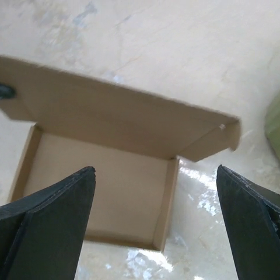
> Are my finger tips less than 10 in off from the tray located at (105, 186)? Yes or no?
yes
